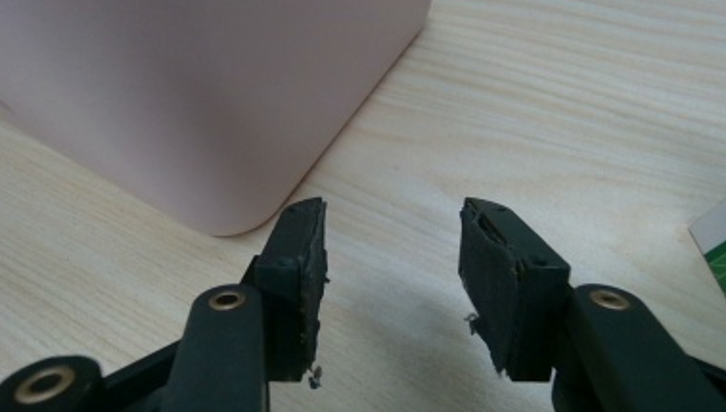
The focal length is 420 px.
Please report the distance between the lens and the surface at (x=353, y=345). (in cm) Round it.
I'd say 12 cm.

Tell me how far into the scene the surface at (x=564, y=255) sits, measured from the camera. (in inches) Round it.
Depth: 5 in.

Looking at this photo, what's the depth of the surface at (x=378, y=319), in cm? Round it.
12 cm, roughly.

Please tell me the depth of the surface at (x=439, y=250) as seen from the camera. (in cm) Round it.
About 13 cm.

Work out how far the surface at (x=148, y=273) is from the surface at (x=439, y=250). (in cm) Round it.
Around 9 cm.

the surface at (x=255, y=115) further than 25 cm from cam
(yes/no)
No

